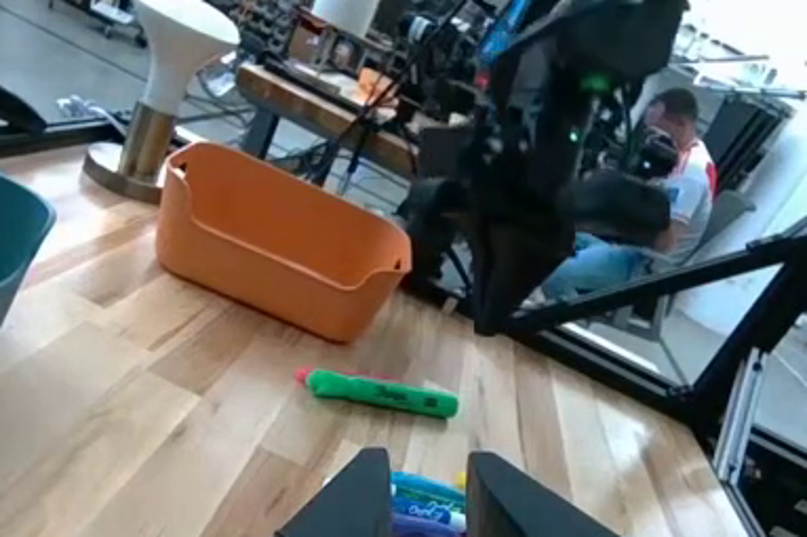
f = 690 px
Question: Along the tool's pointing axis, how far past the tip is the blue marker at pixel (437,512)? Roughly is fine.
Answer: 25 centimetres

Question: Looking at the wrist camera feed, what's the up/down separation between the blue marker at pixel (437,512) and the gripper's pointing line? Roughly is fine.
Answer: down by 16 centimetres

